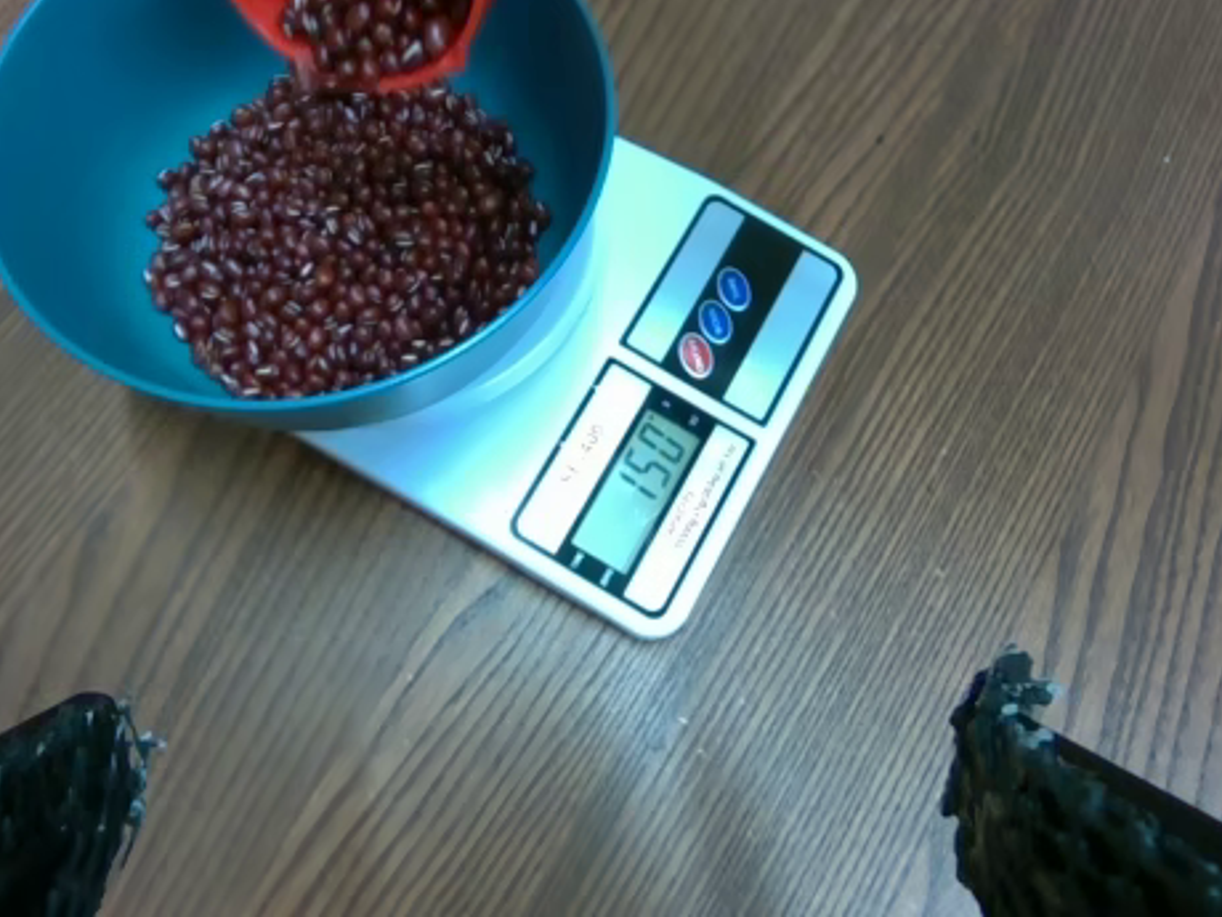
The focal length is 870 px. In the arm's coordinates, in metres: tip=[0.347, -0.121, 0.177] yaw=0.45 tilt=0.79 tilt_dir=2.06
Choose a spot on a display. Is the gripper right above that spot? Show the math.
Display: pixel (652, 461)
Where the gripper would land: (571, 745)
Offset right in the image ≈ 0.027 m
Offset up in the image ≈ 0.087 m
Image right, in the arm's axes = (cos(yaw), sin(yaw)) = (cos(0.45), sin(0.45)) = (0.900, 0.435)
Image up, in the arm's axes = (-sin(yaw), cos(yaw)) = (-0.435, 0.900)
Move = offset right · image right + offset up · image up = 0.027 · (0.900, 0.435) + 0.087 · (-0.435, 0.900) = (-0.014, 0.090) m
Target = tip + move = (0.347, -0.121) + (-0.014, 0.090) = (0.333, -0.031) m
Distance to move = √((-0.014)² + 0.090²) = 0.091 m
Lined up (within 0.02 m)? 0.091 ≥ 0.02, so no
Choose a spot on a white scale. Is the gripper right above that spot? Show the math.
White scale: pixel (588, 461)
Where the gripper would land: (571, 745)
Offset right in the image ≈ 0.005 m
Offset up in the image ≈ 0.086 m
Image right, in the arm's axes = (cos(yaw), sin(yaw)) = (cos(0.45), sin(0.45)) = (0.900, 0.435)
Image up, in the arm's axes = (-sin(yaw), cos(yaw)) = (-0.435, 0.900)
Move = offset right · image right + offset up · image up = 0.005 · (0.900, 0.435) + 0.086 · (-0.435, 0.900) = (-0.033, 0.080) m
Target = tip + move = (0.347, -0.121) + (-0.033, 0.080) = (0.314, -0.041) m
Distance to move = √((-0.033)² + 0.080²) = 0.087 m
Lined up (within 0.02 m)? 0.087 ≥ 0.02, so no
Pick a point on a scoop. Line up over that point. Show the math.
Scoop: pixel (264, 3)
Where the gripper would land: (571, 745)
Offset right in the image ≈ -0.071 m
Offset up in the image ≈ 0.165 m
Image right, in the arm's axes = (cos(yaw), sin(yaw)) = (cos(0.45), sin(0.45)) = (0.900, 0.435)
Image up, in the arm's axes = (-sin(yaw), cos(yaw)) = (-0.435, 0.900)
Move = offset right · image right + offset up · image up = -0.071 · (0.900, 0.435) + 0.165 · (-0.435, 0.900) = (-0.136, 0.118) m
Target = tip + move = (0.347, -0.121) + (-0.136, 0.118) = (0.211, -0.003) m
Distance to move = √((-0.136)² + 0.118²) = 0.180 m
Lined up before the move (within 0.02 m)? 0.180 ≥ 0.02, so no
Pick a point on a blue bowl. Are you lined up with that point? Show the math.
Blue bowl: pixel (134, 57)
Where the gripper would land: (571, 745)
Offset right in the image ≈ -0.132 m
Offset up in the image ≈ 0.197 m
Image right, in the arm's axes = (cos(yaw), sin(yaw)) = (cos(0.45), sin(0.45)) = (0.900, 0.435)
Image up, in the arm's axes = (-sin(yaw), cos(yaw)) = (-0.435, 0.900)
Move = offset right · image right + offset up · image up = -0.132 · (0.900, 0.435) + 0.197 · (-0.435, 0.900) = (-0.204, 0.120) m
Target = tip + move = (0.347, -0.121) + (-0.204, 0.120) = (0.143, -0.001) m
Distance to move = √((-0.204)² + 0.120²) = 0.237 m
Lined up (within 0.02 m)? 0.237 ≥ 0.02, so no
